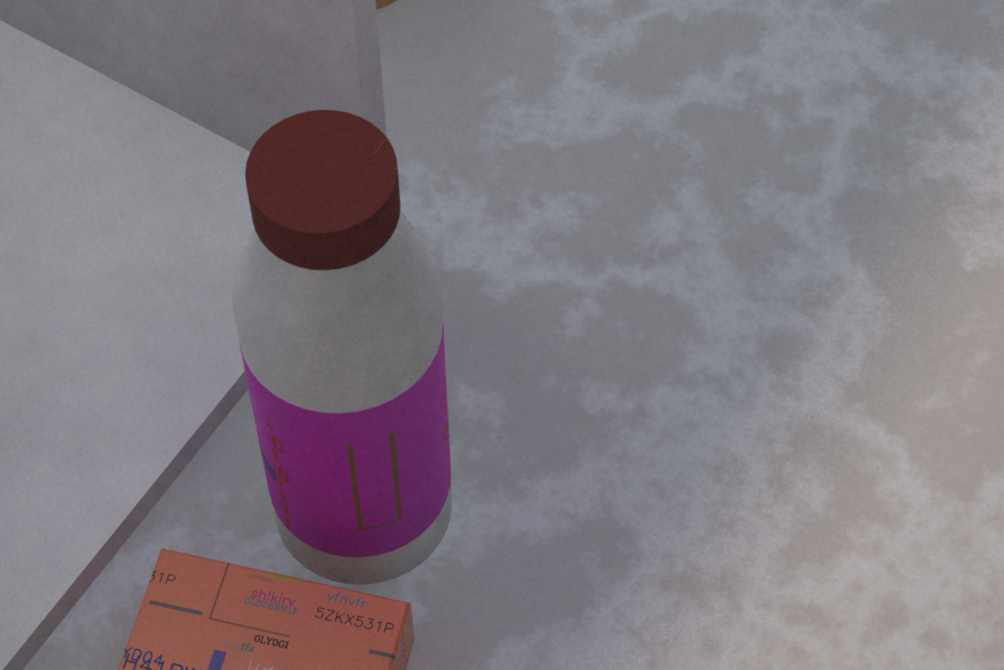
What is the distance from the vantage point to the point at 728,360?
58.3cm

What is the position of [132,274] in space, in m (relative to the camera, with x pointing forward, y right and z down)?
(0.587, -0.096, -0.016)

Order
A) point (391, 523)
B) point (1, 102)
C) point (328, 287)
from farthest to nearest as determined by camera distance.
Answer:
point (1, 102) → point (391, 523) → point (328, 287)

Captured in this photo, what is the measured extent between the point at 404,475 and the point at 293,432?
0.03m

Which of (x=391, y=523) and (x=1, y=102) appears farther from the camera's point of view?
(x=1, y=102)

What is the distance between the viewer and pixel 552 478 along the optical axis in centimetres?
56.5

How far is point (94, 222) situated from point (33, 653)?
120 millimetres

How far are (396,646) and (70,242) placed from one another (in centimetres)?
15.2

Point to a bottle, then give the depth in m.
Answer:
(343,351), 0.462 m

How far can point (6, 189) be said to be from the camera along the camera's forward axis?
0.60 m

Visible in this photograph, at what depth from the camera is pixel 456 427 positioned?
57.2cm

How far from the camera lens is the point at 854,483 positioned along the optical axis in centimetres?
56.3

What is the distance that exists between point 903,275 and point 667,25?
0.343ft

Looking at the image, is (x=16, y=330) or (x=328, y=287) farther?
(x=16, y=330)

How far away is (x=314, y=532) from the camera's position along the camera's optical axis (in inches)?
20.87

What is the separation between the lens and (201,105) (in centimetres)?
60.4

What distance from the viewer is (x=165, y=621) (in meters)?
0.52

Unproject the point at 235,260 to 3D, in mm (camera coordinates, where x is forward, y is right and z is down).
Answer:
(589, -70, -20)
